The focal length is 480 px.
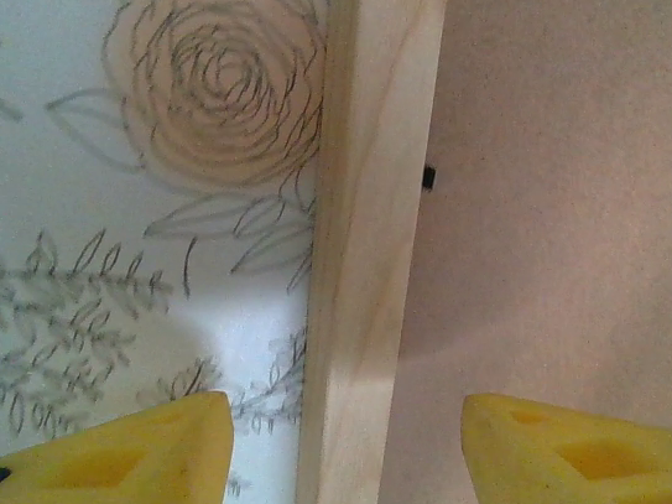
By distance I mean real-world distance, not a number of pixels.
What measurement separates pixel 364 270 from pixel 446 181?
31mm

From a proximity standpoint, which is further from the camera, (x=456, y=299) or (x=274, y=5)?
(x=456, y=299)

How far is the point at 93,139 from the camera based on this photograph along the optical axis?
79 mm

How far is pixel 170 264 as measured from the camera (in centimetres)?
9.1

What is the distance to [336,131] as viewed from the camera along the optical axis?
8.4 cm

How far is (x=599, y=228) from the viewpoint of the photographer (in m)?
0.120

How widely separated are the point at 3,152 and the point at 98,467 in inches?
1.97

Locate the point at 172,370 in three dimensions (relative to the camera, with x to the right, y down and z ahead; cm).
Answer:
(-3.3, 2.4, 9.9)

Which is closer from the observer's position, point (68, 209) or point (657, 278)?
point (68, 209)

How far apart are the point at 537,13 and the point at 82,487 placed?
11.8 cm

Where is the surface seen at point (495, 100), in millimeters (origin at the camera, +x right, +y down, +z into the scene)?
(34, -32, 101)

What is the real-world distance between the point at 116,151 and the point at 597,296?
0.396 ft

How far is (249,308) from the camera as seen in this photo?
0.100 metres

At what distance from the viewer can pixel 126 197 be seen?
0.084 metres

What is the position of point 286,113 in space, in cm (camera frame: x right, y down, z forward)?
(-0.9, -2.5, 8.8)

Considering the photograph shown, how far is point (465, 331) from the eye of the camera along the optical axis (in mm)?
119

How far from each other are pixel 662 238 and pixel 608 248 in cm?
1.9

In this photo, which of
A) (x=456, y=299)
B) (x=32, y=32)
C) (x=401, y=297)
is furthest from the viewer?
(x=456, y=299)

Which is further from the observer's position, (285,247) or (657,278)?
(657,278)

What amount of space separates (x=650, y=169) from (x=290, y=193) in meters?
0.093

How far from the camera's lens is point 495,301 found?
0.390ft

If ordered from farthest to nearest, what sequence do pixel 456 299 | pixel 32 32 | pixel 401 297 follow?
pixel 456 299, pixel 401 297, pixel 32 32

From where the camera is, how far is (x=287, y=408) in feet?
0.368
